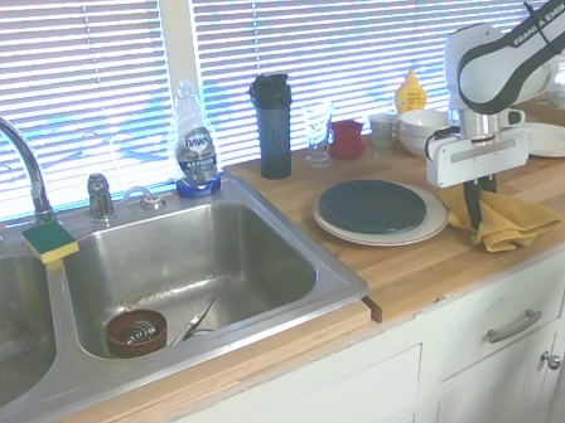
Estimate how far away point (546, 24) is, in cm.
63.6
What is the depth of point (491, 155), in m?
0.874
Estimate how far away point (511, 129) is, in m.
0.867
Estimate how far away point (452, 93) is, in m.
0.847
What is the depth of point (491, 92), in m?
0.699
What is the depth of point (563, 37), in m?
0.627
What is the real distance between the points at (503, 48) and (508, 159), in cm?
26.9
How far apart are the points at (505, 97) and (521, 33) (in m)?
0.087
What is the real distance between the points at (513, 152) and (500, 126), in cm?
7.7
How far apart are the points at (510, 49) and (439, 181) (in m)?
0.252
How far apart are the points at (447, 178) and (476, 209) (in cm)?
9.9
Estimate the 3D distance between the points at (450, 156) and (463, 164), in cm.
2.9
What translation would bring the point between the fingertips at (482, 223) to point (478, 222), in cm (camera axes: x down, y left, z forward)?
-0.3, 1.1, -1.1
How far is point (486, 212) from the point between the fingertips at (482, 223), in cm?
2.4
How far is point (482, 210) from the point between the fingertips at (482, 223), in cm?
3.2
